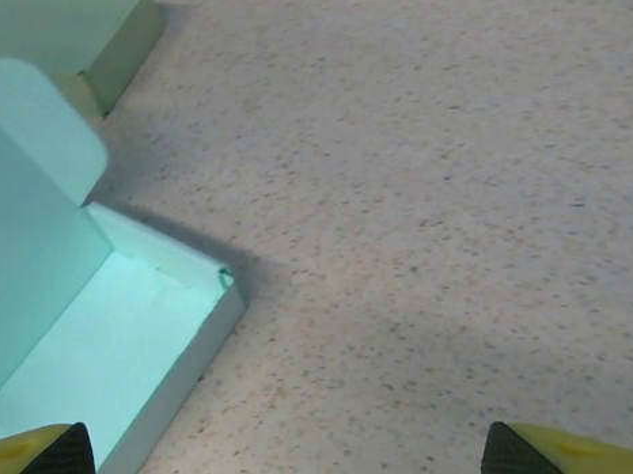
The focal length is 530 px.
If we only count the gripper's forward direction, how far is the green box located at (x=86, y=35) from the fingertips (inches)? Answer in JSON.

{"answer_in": 14.1}

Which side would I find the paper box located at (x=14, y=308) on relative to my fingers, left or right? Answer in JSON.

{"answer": "left"}

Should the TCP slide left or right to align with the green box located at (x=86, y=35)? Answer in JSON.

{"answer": "left"}

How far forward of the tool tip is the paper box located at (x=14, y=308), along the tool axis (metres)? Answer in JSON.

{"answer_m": 0.177}

